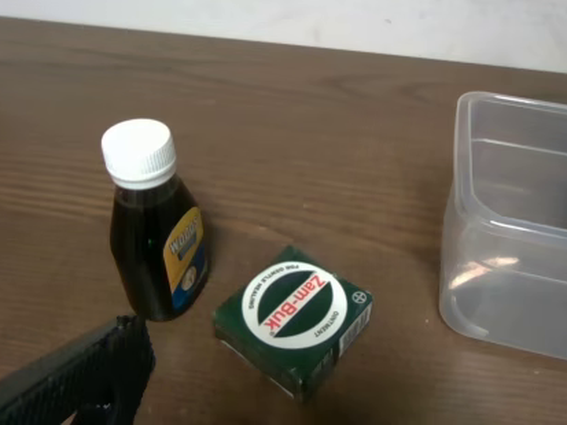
Treated as a south-up map, would the bottle at (157, 226) lie to the north of the white cap at (135, 143)? Yes.
I want to add a text label beside the bottle at (157, 226) on its side away from the gripper. Should it go to the right or left of the bottle at (157, 226)? Left.
